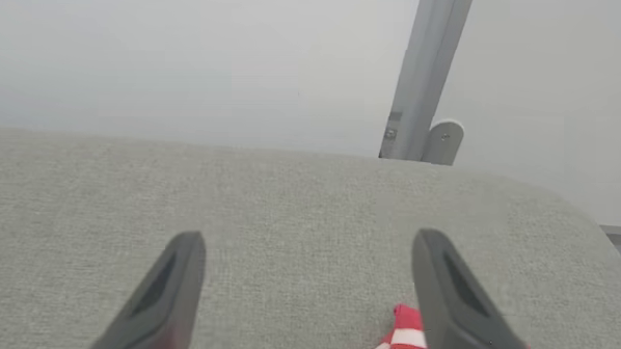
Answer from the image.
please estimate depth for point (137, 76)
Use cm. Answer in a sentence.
From the viewpoint of this photo, point (137, 76) is 51.7 cm away.
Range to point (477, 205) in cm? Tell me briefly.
The depth at point (477, 205) is 37.4 cm.
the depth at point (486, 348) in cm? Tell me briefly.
The distance between the lens and point (486, 348) is 8.2 cm.
